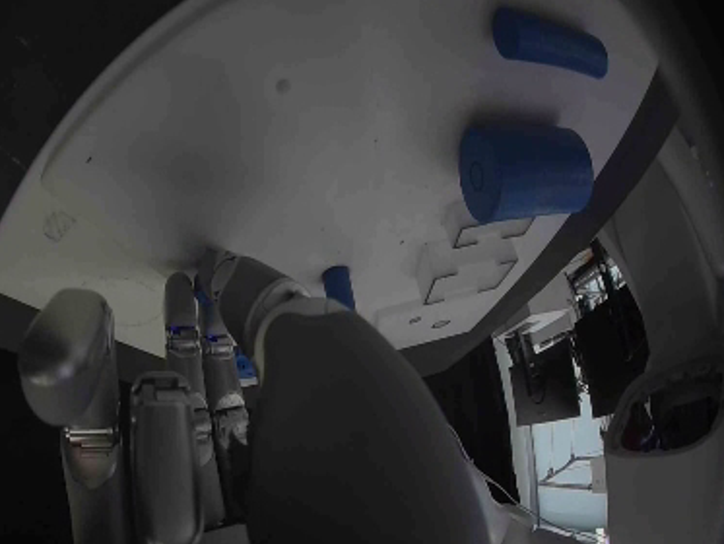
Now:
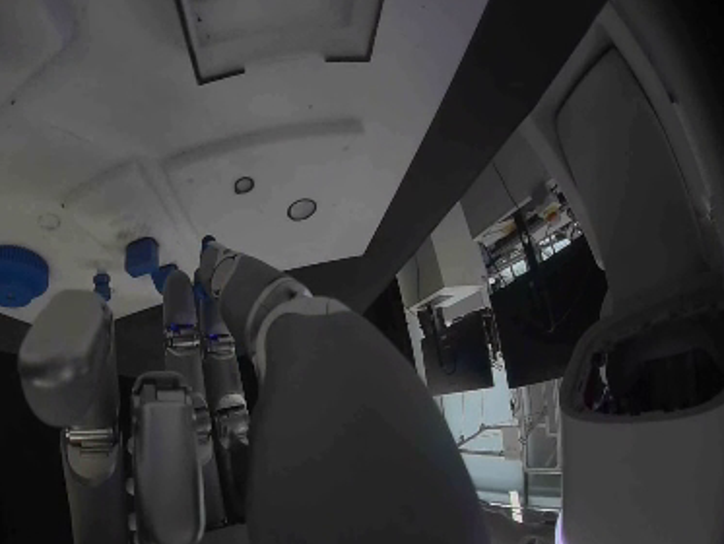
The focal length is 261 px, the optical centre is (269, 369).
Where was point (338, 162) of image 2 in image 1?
[467, 301]
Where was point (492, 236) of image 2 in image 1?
[573, 265]
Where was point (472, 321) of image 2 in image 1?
[559, 348]
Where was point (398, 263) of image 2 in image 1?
[493, 328]
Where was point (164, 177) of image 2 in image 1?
[374, 316]
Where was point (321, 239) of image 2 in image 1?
[445, 329]
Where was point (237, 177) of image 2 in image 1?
[413, 315]
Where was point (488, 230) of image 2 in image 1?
[569, 260]
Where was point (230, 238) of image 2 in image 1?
[393, 336]
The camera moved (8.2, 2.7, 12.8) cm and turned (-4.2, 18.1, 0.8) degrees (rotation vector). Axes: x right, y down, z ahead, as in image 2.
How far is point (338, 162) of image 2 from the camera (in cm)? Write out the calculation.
Same point in image 1: (467, 301)
Lens distortion: too large to triangulate
Depth by eye ≈ 14.0 cm
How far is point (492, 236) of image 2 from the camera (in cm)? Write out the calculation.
Same point in image 1: (573, 265)
Lens distortion: too large to triangulate
Depth by eye ≈ 78.1 cm
